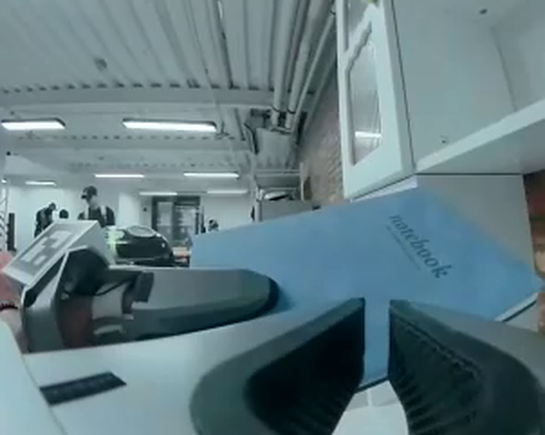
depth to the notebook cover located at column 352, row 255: 0.178 meters.
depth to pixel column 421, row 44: 0.325 meters.
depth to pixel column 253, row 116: 3.515 meters.
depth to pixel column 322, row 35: 1.598 meters.
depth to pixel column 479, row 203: 0.314 meters.
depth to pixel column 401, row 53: 0.323 meters.
